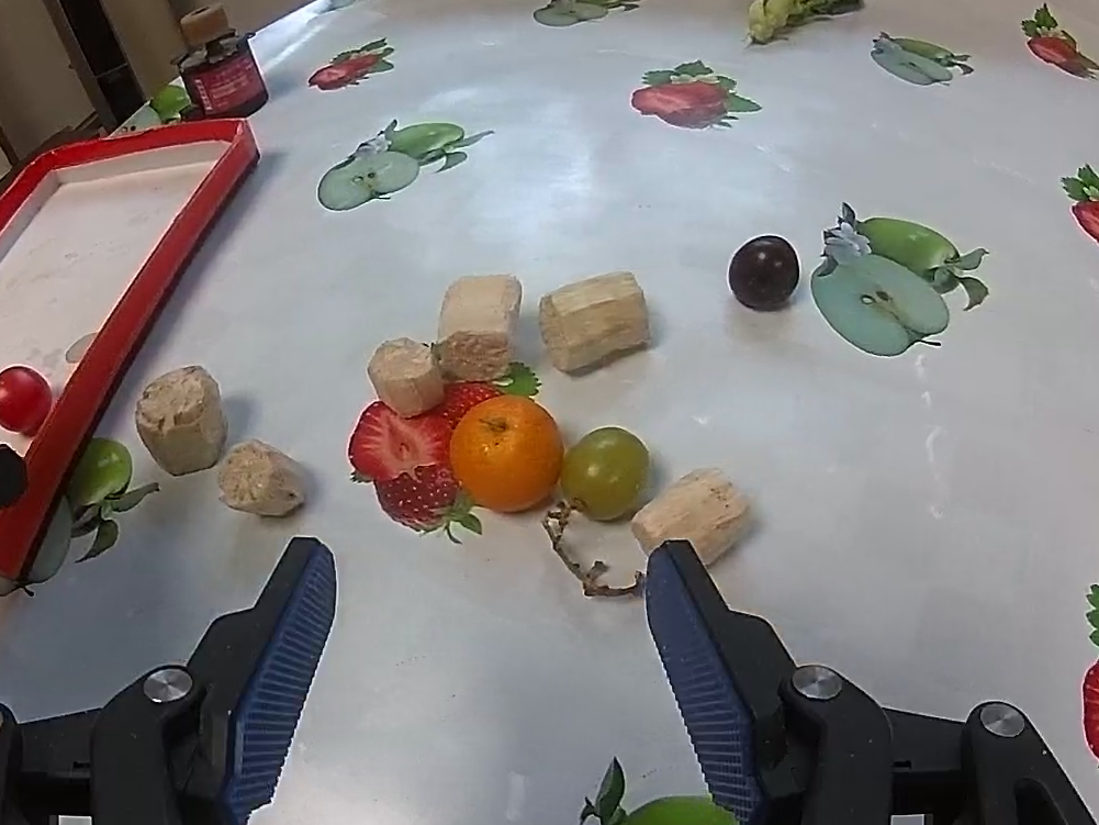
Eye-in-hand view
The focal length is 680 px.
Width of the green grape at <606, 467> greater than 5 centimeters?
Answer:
no
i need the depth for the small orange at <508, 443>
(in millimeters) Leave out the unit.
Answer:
193
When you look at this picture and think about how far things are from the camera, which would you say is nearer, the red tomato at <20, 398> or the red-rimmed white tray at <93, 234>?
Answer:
red tomato
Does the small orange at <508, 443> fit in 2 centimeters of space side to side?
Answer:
no
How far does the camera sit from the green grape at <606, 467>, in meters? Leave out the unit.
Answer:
0.190
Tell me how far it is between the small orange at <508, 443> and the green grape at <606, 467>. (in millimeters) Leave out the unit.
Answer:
29
